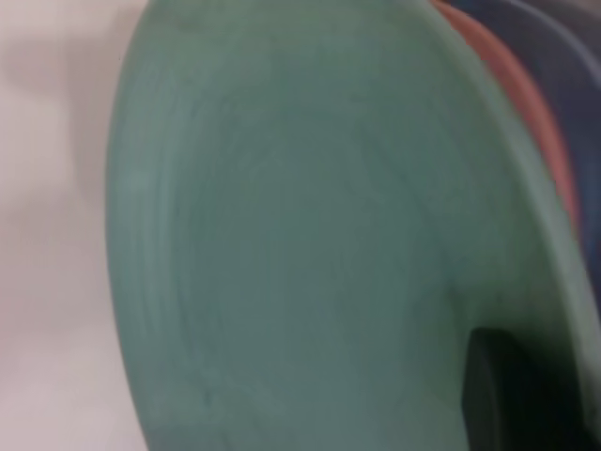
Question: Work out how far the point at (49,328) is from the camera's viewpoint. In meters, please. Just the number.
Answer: 0.338

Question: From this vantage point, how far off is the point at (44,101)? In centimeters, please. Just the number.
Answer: 30.3

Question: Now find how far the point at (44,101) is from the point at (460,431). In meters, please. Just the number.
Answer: 0.262

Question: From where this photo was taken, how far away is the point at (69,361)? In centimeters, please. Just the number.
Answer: 34.9

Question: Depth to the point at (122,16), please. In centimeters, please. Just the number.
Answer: 30.8

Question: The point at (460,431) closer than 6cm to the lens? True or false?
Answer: False

